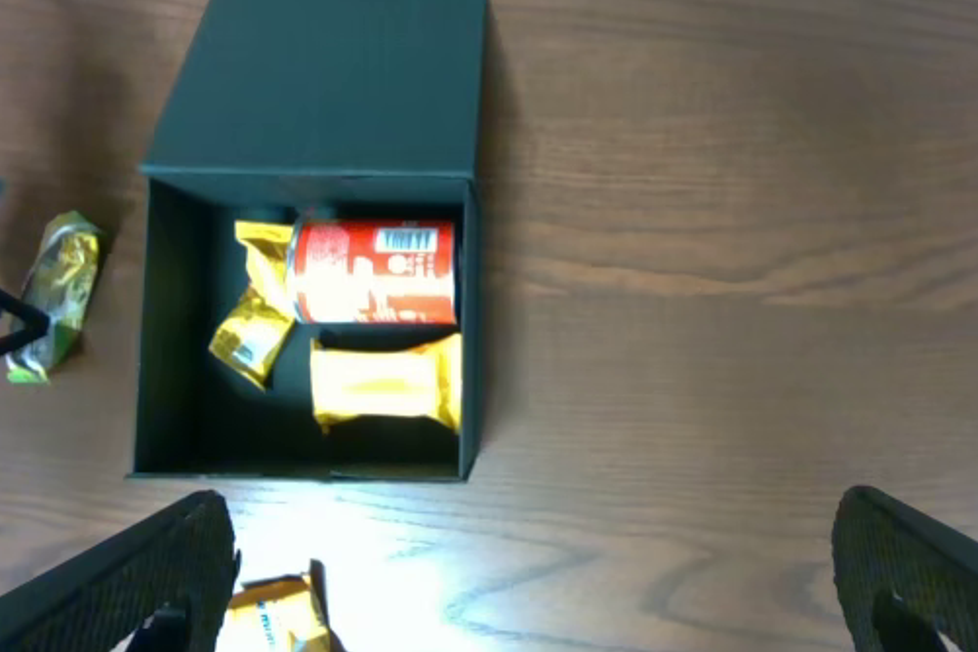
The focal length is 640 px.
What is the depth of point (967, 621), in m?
0.067
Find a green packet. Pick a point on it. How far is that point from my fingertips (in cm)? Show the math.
Where the fingertips would meet: pixel (521, 538), depth: about 9.5 cm
Green packet: pixel (67, 262), depth: about 42.3 cm
Ahead = object depth - fingertip depth = 42.3 - 9.5 = 32.8 cm
Right of the fingertips: about -30.7 cm
Down from the fingertips: about -6.4 cm
Total distance = sqrt(ahead^2 + right^2 + down^2) = sqrt(32.8^2 + (-30.7)^2 + (-6.4)^2) = 45.4 cm
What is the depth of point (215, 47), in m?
0.429
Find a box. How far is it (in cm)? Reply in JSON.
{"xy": [319, 120], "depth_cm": 39.5}
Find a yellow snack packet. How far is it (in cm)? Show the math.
Location: (405, 383)
Edges: (313, 383), (461, 383)
Span in the image = 461 - 313 = 148 px
Actual span: about 9.8 cm
Depth = focal length * actual span / span in the image = 640 * 9.8 / 148 = 42.4 cm
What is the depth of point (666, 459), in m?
0.444
